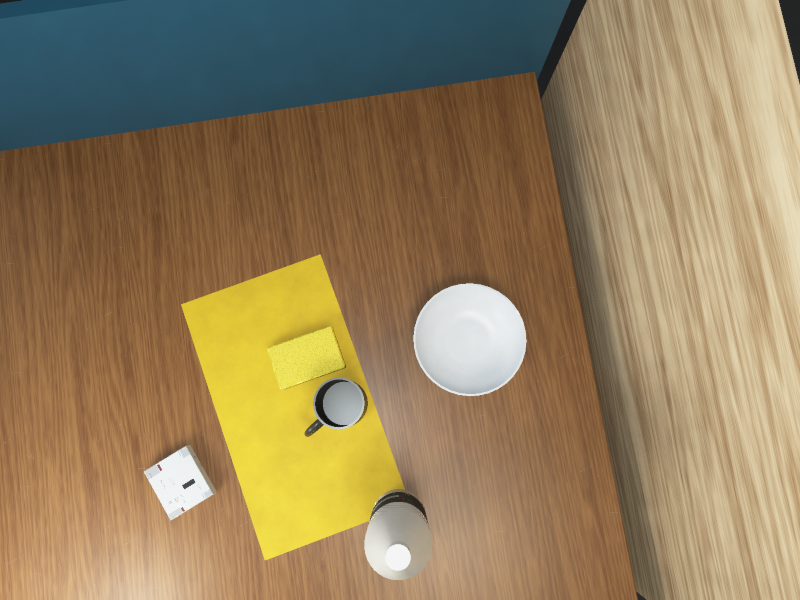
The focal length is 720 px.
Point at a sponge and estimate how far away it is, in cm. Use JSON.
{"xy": [306, 357], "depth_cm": 117.4}
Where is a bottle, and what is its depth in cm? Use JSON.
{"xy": [398, 535], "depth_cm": 88.8}
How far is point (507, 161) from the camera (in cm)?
124.7
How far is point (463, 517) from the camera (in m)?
1.161
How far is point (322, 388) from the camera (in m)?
1.103
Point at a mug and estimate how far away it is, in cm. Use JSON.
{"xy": [338, 405], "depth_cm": 118.3}
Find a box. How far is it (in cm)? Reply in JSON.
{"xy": [180, 482], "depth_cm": 114.4}
